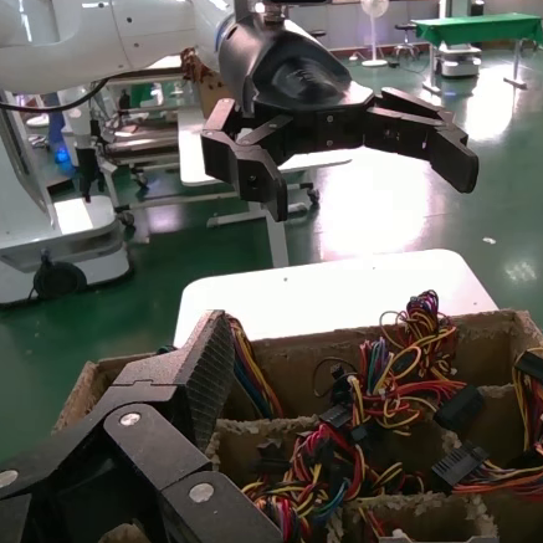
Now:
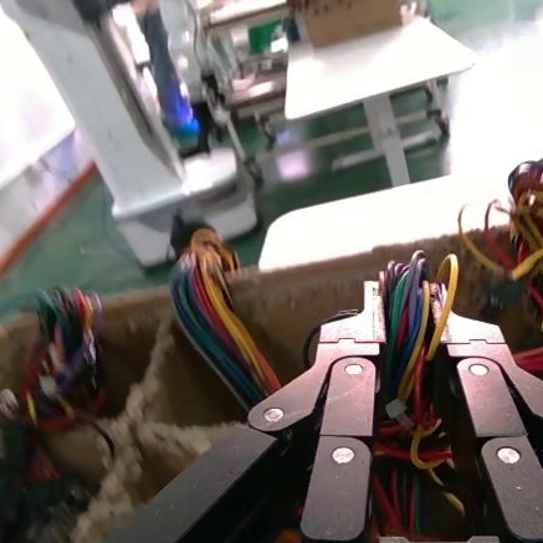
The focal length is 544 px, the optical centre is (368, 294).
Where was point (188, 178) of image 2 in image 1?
[57, 219]
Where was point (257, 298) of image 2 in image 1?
[266, 354]
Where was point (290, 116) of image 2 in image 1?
[186, 182]
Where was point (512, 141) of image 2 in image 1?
[373, 218]
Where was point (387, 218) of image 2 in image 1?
[287, 290]
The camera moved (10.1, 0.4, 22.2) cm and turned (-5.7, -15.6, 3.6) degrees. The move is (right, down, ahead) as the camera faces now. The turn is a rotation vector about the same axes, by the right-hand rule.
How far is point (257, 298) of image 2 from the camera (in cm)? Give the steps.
Match in image 1: (266, 354)
Lens distortion: small
Corrected for the turn = (266, 354) rotated by (5.7, 15.6, -3.6) degrees = (418, 300)
Disparity in x = 418 - 257 = 161 px
Pixels from centre = 418 - 368 = 50 px
Depth = (focal length × move right - pixels from centre × move ahead) / disparity = (544 × 10.1 - 50 × 22.2) / 161 = (5494.4 - 1110) / 161 = 4384.4 / 161 = 27.2 cm
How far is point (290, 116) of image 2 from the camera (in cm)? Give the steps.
Match in image 1: (186, 182)
Lens distortion: small
Corrected for the turn = (186, 182) rotated by (5.7, 15.6, -3.6) degrees = (330, 138)
Disparity in x = 330 - 290 = 40 px
Pixels from centre = 330 - 368 = -38 px
Depth = (focal length × move right - pixels from centre × move ahead) / disparity = (544 × 10.1 - (-38) × 22.2) / 40 = (5494.4 - (-843.6)) / 40 = 6338 / 40 = 158.4 cm
